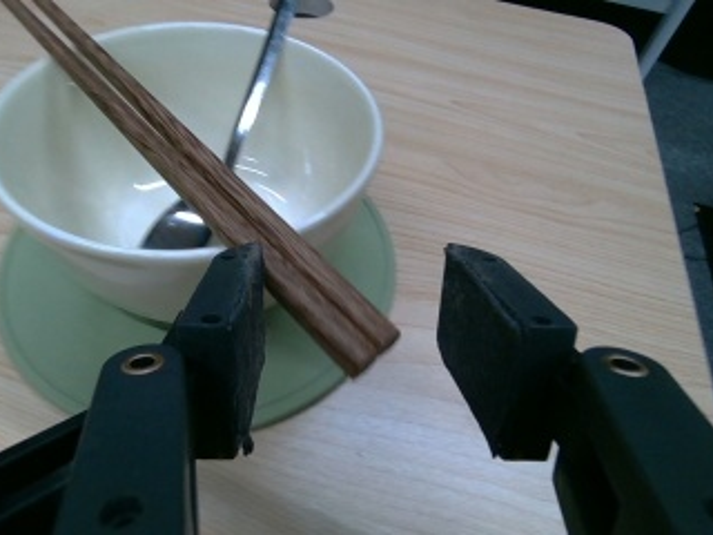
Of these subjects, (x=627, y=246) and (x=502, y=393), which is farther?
(x=627, y=246)

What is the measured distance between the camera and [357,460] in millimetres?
157

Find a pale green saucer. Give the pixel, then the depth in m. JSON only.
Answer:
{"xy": [43, 335], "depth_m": 0.163}

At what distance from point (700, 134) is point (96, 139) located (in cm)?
186.6

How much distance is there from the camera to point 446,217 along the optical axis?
0.237 metres

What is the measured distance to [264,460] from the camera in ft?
0.500

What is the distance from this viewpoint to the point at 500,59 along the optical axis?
1.139 feet

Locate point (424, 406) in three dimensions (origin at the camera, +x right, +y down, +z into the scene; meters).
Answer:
(0.023, 0.049, 0.173)

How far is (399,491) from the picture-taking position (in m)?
0.154

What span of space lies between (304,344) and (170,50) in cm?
12.6

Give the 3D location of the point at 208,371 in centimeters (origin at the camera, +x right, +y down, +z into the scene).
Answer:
(-2.2, 1.6, 7.1)

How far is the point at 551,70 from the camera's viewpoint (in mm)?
345

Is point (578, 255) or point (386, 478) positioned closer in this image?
point (386, 478)

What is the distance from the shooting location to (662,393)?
6.6 cm

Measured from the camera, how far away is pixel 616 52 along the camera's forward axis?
37.7 centimetres

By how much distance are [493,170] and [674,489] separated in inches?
9.05

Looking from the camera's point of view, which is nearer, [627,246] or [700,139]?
[627,246]

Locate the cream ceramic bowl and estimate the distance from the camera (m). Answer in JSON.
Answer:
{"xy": [108, 186], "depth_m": 0.185}

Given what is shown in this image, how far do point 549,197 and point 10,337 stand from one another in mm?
249
